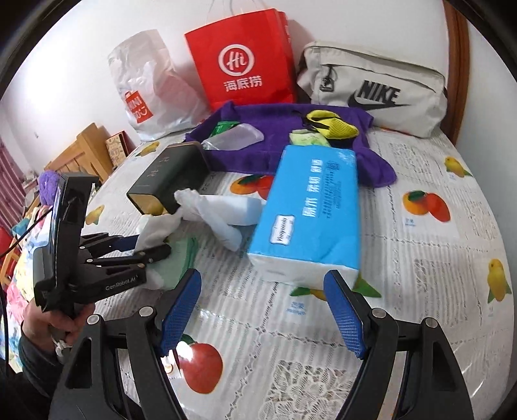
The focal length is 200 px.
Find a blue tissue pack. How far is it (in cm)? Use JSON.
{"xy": [310, 207], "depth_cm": 16.4}
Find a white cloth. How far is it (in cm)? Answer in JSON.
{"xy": [155, 226], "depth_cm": 21.7}
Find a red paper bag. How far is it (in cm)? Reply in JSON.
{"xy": [242, 61], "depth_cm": 34.9}
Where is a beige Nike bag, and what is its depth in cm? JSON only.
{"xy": [375, 90], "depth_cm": 28.9}
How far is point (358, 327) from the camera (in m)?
0.065
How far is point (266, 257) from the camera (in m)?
0.150
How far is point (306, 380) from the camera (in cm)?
12.4
